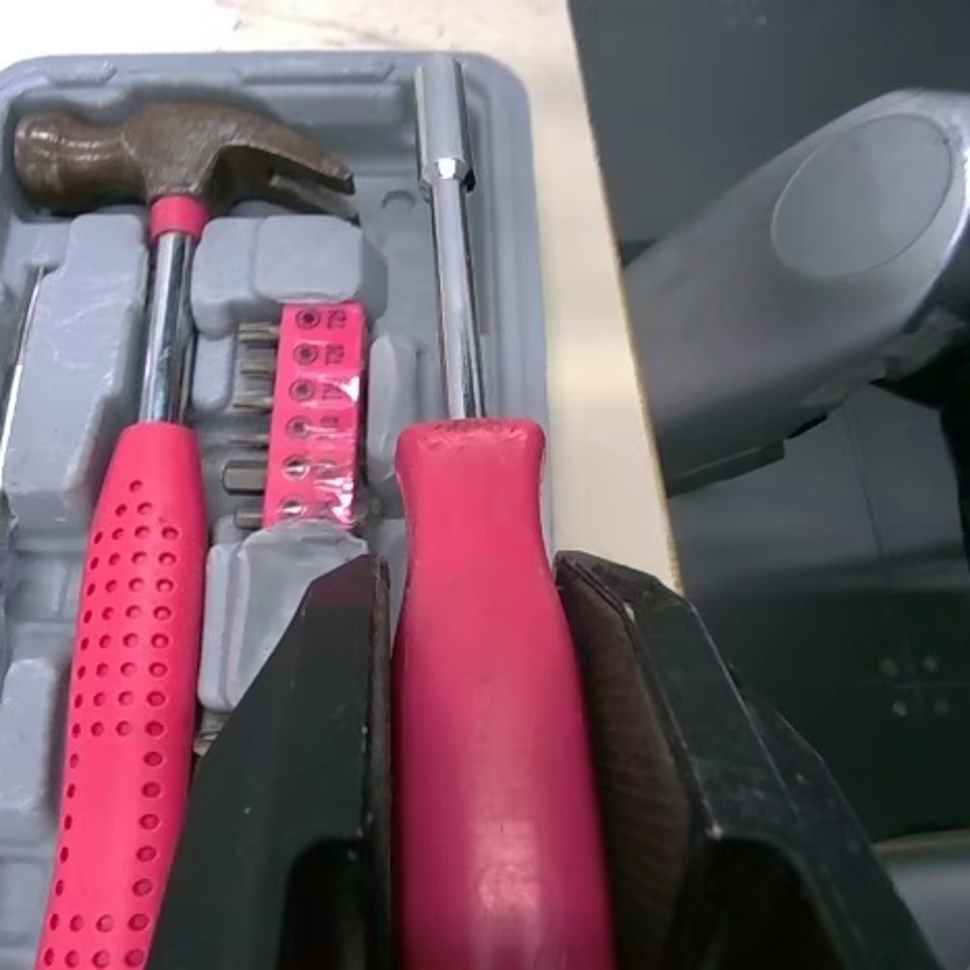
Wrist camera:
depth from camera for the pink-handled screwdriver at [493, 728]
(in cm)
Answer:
7.1 centimetres
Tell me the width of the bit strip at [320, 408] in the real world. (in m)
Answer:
0.016 metres
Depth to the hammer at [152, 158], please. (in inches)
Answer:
6.6 inches
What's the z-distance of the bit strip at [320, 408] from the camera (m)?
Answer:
0.147 metres
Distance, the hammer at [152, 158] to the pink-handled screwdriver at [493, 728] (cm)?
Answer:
14.4 centimetres
